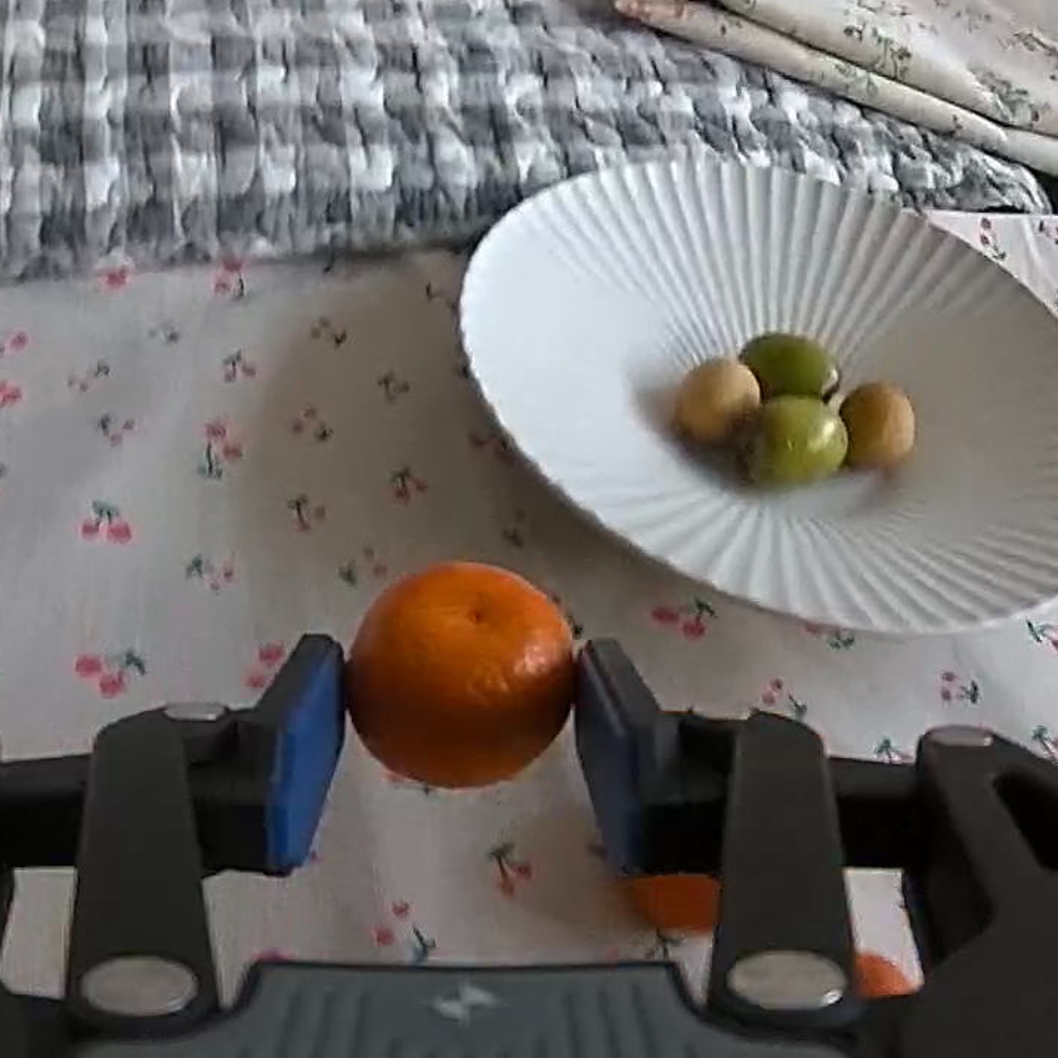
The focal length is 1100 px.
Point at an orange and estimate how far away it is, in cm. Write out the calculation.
Position in the image: (463, 661)
Edges: (460, 562), (460, 786)
Size in pixels = 786 - 562 = 224 px
Real size: about 3.2 cm
Depth = focal length * real size / size in pixels = 1100 * 3.2 / 224 = 15.7 cm
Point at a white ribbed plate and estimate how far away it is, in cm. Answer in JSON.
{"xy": [636, 274], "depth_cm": 37.4}
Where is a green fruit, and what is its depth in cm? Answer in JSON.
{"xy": [791, 367], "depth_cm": 33.8}
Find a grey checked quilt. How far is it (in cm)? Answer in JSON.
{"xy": [19, 40], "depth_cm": 37.8}
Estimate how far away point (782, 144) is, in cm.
43.3
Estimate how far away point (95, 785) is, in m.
0.087
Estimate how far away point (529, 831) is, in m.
0.241
